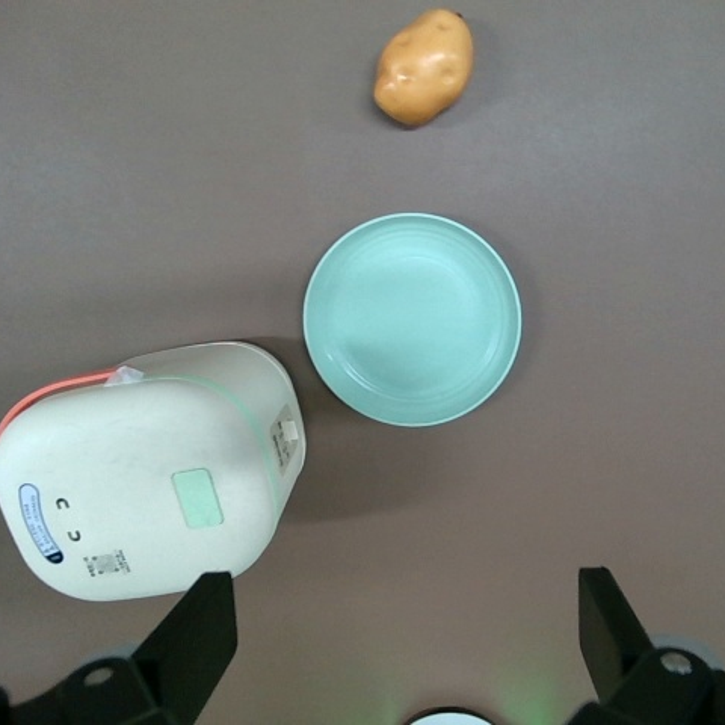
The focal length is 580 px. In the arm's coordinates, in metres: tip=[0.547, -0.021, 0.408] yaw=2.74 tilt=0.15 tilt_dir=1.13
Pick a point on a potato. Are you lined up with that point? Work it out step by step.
Potato: pixel (423, 74)
Where the gripper would land: (442, 301)
Error right in the picture: about -0.008 m
Error up in the picture: about 0.189 m
Picture right, in the arm's axes = (cos(yaw), sin(yaw)) = (cos(2.74), sin(2.74)) = (-0.920, 0.391)
Picture up, in the arm's axes = (-sin(yaw), cos(yaw)) = (-0.391, -0.920)
Move = error right * picture right + error up * picture up = -0.008 * (-0.920, 0.391) + 0.189 * (-0.391, -0.920) = (-0.067, -0.177) m
Target = tip + move = (0.547, -0.021) + (-0.067, -0.177) = (0.480, -0.198) m
Length of the move = sqrt((-0.067)^2 + (-0.177)^2) = 0.189 m
Lined up (within 0.02 m)? 0.189 >= 0.02, so no
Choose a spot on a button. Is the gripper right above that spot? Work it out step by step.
Button: pixel (192, 484)
Where the gripper would land: (442, 301)
Error right in the picture: about -0.171 m
Error up in the picture: about -0.090 m
Picture right, in the arm's axes = (cos(yaw), sin(yaw)) = (cos(2.74), sin(2.74)) = (-0.920, 0.391)
Picture up, in the arm's axes = (-sin(yaw), cos(yaw)) = (-0.391, -0.920)
Move = error right * picture right + error up * picture up = -0.171 * (-0.920, 0.391) + (-0.090) * (-0.391, -0.920) = (0.193, 0.016) m
Target = tip + move = (0.547, -0.021) + (0.193, 0.016) = (0.740, -0.005) m
Length of the move = sqrt(0.193^2 + 0.016^2) = 0.194 m
Lined up (within 0.02 m)? 0.194 >= 0.02, so no
